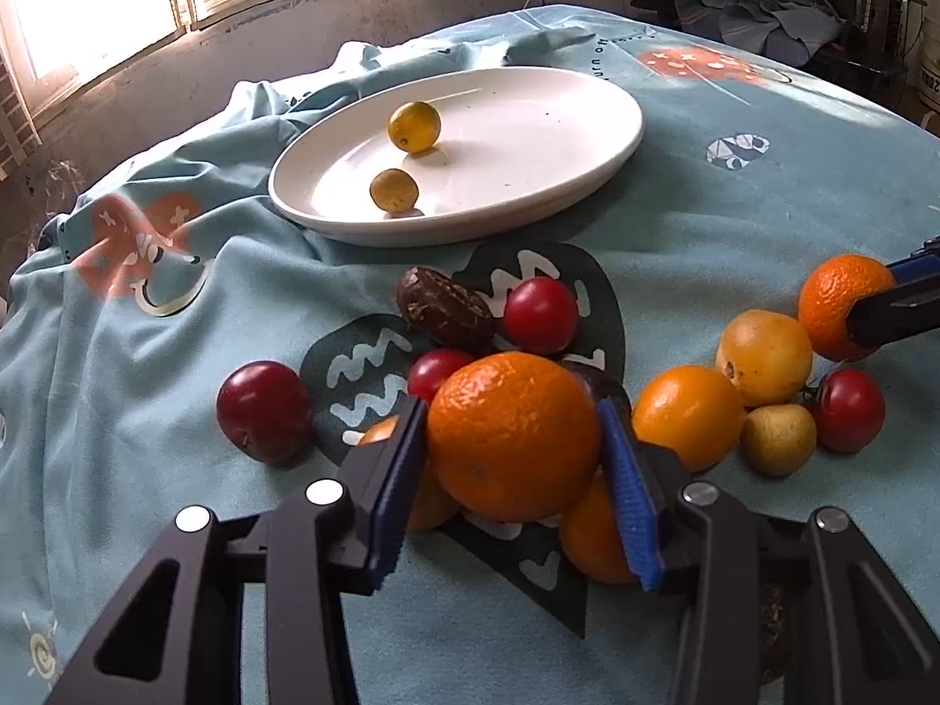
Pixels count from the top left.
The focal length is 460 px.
Query: Ignore everything else; how wide is the orange at x=512, y=423, in centimeters? Roughly is fine.
Result: 4 centimeters
Query: Could you figure out which of the dark round fruit at x=541, y=315 and the light blue printed cloth at x=500, y=669 is farther away?
Result: The dark round fruit
Query: Can you see whether the white plate or the orange at x=512, y=423 is farther from the camera?
Result: The white plate
